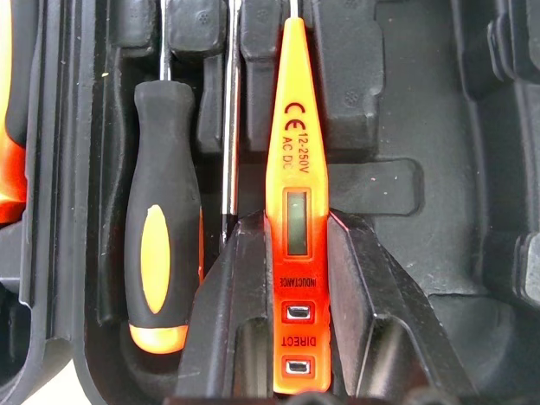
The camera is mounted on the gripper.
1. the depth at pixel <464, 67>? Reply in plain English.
From the lens, pixel <464, 67> is about 4.4 inches away.
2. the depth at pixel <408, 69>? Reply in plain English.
From the lens, pixel <408, 69> is about 4.5 inches away.
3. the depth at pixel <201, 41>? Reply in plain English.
From the lens, pixel <201, 41> is about 4.0 inches away.
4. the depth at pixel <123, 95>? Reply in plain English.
From the lens, pixel <123, 95> is about 4.1 inches away.
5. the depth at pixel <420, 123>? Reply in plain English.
From the lens, pixel <420, 123> is about 4.5 inches away.
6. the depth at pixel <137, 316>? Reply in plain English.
From the lens, pixel <137, 316> is about 3.9 inches away.
